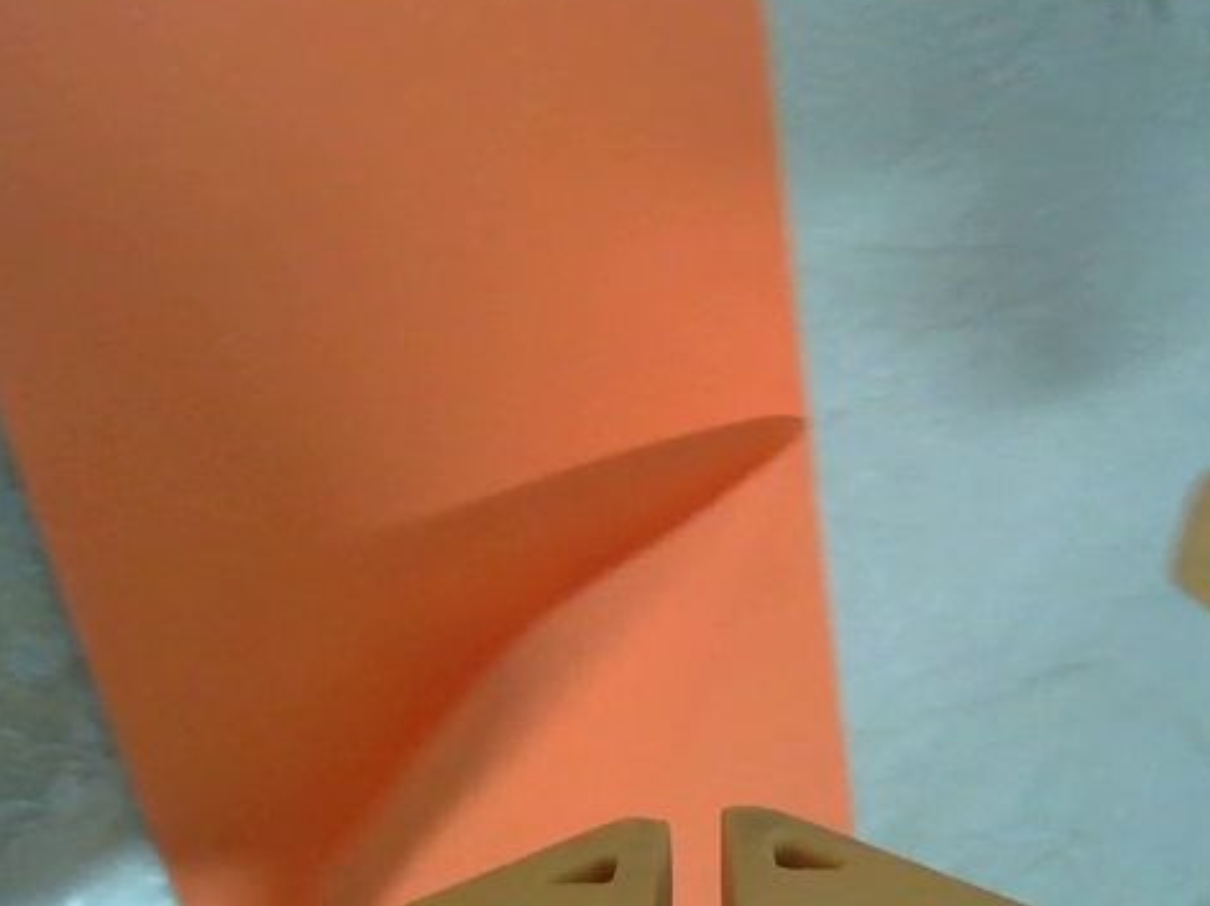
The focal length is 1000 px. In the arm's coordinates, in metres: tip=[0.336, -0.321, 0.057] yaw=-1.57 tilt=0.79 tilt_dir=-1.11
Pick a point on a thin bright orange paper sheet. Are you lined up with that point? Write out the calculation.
Thin bright orange paper sheet: pixel (351, 208)
Spot straight below the gripper: (482, 740)
Error right in the image ≈ -0.015 m
Error up in the image ≈ 0.061 m
Image right, in the arm's axes = (cos(yaw), sin(yaw)) = (cos(-1.57), sin(-1.57)) = (0.001, -1.000)
Image up, in the arm's axes = (-sin(yaw), cos(yaw)) = (1.000, 0.001)
Move = error right · image right + error up · image up = -0.015 · (0.001, -1.000) + 0.061 · (1.000, 0.001) = (0.061, 0.015) m
Goal = tip + move = (0.336, -0.321) + (0.061, 0.015) = (0.397, -0.306) m
Length of the move = √(0.061² + 0.015²) = 0.063 m
Lined up (within 0.02 m)? 0.063 ≥ 0.02, so no
